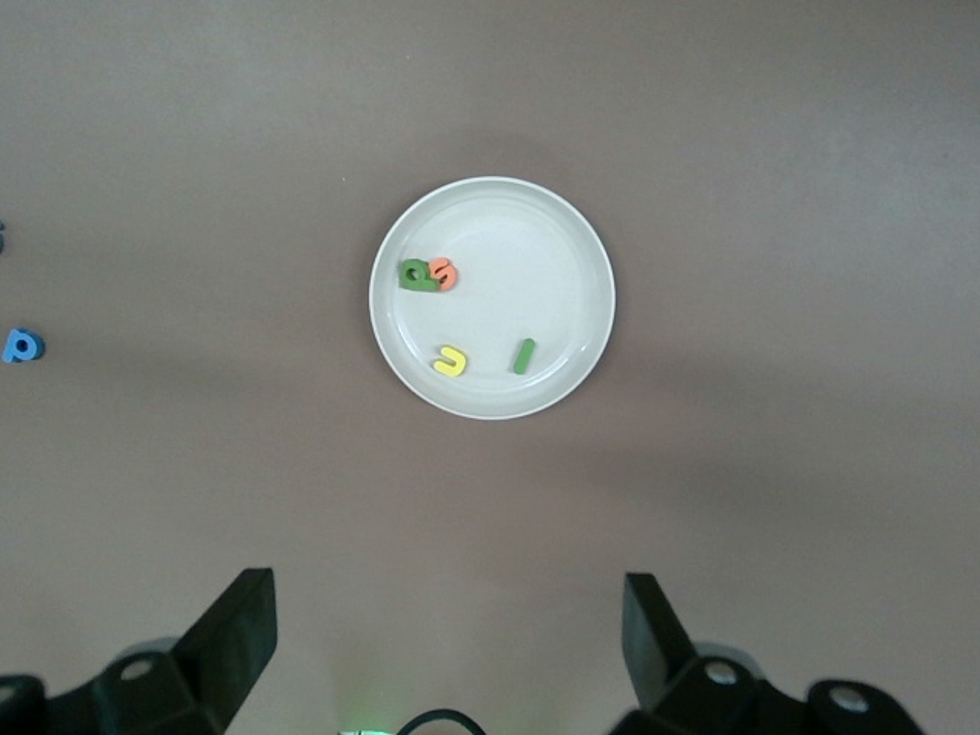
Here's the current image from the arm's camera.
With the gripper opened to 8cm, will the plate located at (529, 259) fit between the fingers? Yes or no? no
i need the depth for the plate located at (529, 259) 48.8cm from the camera.
